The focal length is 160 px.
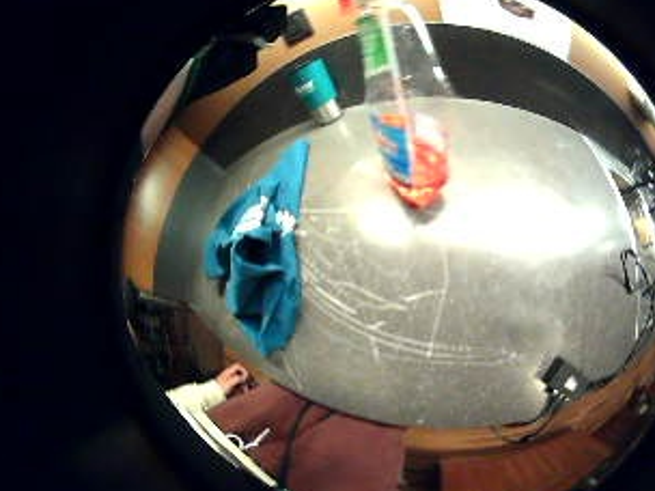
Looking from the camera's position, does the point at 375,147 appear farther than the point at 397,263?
Yes

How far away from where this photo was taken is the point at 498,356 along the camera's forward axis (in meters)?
0.083

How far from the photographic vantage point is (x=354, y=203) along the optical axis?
246 mm

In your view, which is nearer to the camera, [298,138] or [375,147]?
[375,147]

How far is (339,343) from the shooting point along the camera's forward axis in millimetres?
192

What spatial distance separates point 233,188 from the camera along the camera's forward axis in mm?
570

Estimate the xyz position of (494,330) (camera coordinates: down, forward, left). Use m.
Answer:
(0.092, 0.097, -0.170)

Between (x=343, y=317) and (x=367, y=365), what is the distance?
0.068 m

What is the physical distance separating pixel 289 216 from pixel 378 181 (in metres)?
0.165

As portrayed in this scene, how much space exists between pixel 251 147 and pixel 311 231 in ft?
2.063

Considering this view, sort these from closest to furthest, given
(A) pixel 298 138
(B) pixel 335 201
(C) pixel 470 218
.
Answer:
(C) pixel 470 218 < (B) pixel 335 201 < (A) pixel 298 138

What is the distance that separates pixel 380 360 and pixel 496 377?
144 millimetres

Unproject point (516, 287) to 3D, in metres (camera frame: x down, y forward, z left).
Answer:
(0.045, 0.094, -0.200)

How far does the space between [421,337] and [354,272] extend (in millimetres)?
115

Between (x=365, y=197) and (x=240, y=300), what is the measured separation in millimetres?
250

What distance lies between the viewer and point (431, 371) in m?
0.122

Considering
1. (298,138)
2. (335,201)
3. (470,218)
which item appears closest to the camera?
(470,218)

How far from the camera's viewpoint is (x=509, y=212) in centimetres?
11.8

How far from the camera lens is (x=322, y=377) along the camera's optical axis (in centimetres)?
18.9

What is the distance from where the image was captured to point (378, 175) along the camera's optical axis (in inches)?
9.55

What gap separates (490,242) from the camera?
12.6 cm

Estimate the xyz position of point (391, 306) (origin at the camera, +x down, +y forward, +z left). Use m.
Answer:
(0.072, 0.172, -0.071)
